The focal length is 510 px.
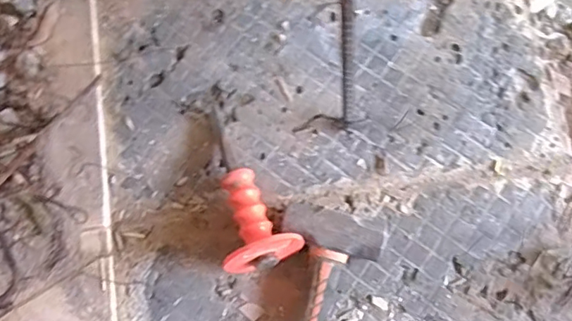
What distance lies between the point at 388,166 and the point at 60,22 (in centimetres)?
41.4

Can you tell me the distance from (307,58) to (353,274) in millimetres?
247

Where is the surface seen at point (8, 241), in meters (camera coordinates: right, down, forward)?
(-0.291, 0.085, 0.535)

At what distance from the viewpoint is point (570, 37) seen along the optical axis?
73.2cm

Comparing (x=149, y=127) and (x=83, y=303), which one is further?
(x=149, y=127)

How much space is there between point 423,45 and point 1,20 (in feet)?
1.607

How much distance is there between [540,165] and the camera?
0.547 meters

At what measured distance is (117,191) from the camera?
554mm

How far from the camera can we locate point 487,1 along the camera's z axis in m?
0.596

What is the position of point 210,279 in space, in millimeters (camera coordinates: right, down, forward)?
(-78, 123, 529)

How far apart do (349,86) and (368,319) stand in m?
0.232

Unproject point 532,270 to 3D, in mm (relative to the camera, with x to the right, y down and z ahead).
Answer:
(250, 112, 518)

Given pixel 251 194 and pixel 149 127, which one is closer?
pixel 251 194

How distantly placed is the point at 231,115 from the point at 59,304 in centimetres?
26.4

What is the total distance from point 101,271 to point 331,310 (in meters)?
0.239

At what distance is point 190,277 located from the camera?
529mm

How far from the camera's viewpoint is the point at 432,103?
56.8cm

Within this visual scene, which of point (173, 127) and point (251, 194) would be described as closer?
point (251, 194)

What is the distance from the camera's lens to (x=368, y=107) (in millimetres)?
567

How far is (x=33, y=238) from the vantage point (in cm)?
53.7

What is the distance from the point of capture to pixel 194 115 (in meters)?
0.574
